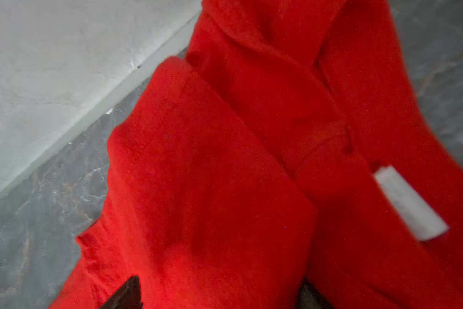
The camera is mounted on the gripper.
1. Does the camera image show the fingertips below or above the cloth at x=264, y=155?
Below.
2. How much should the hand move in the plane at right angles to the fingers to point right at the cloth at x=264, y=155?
Right by 24 mm, up by 51 mm.
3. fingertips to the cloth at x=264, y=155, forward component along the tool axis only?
26 mm.
